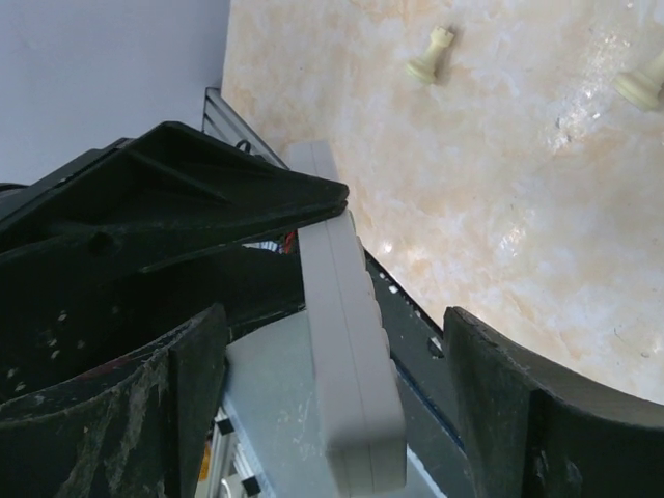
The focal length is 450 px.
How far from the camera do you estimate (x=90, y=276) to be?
0.450 feet

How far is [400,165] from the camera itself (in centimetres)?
37.7

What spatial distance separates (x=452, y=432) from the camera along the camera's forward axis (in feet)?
1.181

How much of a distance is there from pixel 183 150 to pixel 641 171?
0.224 m

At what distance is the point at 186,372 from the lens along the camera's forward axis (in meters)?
0.109

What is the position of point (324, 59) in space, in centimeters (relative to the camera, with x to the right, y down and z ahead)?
(-0.7, -19.0, 45.1)

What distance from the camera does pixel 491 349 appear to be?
0.103 meters

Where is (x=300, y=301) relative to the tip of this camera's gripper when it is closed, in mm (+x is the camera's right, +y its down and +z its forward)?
(-13, -1, 30)

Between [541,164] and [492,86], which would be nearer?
[541,164]

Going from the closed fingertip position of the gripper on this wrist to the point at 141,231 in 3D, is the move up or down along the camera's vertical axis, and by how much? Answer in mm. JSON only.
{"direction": "up", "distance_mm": 27}

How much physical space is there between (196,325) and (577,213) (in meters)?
0.229

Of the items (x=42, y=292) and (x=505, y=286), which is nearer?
(x=42, y=292)

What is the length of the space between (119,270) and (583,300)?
0.247 metres

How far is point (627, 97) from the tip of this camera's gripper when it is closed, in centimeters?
17.9

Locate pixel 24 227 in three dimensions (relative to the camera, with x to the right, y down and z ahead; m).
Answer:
(-0.090, -0.006, 0.134)

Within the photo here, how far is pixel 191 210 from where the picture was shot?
157 mm

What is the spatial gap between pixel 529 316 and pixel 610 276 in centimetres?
6.1

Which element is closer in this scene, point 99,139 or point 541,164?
point 541,164

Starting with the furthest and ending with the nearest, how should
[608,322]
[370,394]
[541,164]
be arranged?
[541,164] > [608,322] > [370,394]

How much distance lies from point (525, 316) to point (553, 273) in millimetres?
38

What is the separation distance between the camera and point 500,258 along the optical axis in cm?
30.6

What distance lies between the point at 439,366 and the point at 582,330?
0.423 ft

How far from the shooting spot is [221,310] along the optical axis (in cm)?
14.2

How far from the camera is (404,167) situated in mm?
374

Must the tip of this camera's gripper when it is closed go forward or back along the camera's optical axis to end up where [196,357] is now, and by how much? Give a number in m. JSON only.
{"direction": "back", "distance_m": 0.031}

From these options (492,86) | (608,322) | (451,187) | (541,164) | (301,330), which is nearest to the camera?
(608,322)

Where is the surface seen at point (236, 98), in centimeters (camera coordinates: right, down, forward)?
(-13.5, -21.3, 63.9)
